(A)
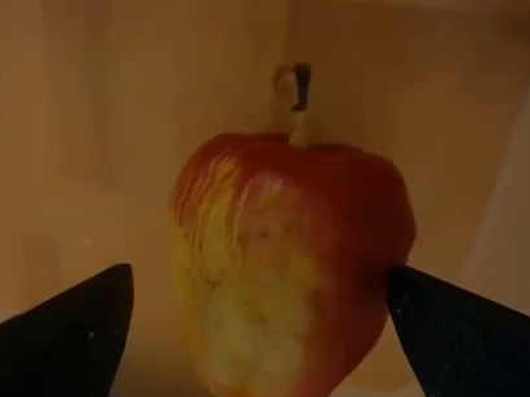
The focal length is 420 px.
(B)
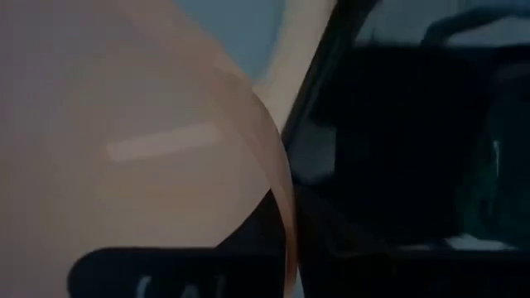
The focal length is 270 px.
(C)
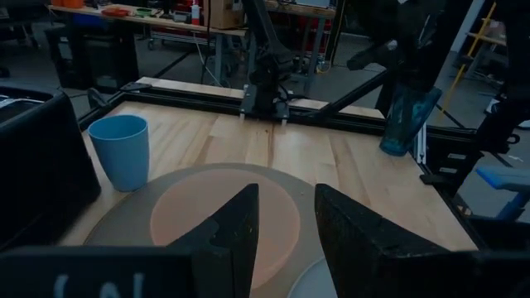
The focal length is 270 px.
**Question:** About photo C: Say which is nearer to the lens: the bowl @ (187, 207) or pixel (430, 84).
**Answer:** the bowl @ (187, 207)

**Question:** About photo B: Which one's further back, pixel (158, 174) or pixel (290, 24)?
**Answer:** pixel (290, 24)

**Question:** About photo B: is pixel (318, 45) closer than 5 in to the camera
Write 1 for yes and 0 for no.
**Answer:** 0

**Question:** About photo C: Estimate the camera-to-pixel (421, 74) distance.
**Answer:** 23.8 in

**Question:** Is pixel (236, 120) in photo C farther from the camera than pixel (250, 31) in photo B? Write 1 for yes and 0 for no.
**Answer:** 1

